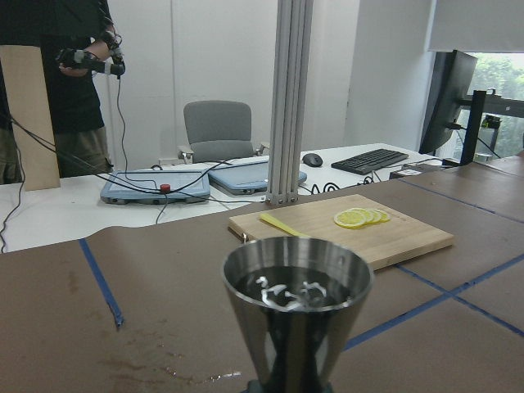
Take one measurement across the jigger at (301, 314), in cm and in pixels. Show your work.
Real size ≈ 4.9 cm
Edge pixels: (236, 314), (357, 314)
Size in pixels = 357 - 236 = 121 px
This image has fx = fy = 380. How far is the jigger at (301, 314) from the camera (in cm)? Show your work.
Distance from the camera = focal length · real size / size in pixels = 380 · 4.9 / 121 = 15.4 cm
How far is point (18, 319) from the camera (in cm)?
43.2
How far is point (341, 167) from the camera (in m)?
1.485
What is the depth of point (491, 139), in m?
1.498
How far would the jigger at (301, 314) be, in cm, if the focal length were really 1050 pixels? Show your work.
Distance from the camera = focal length · real size / size in pixels = 1050 · 4.9 / 121 = 42.5 cm
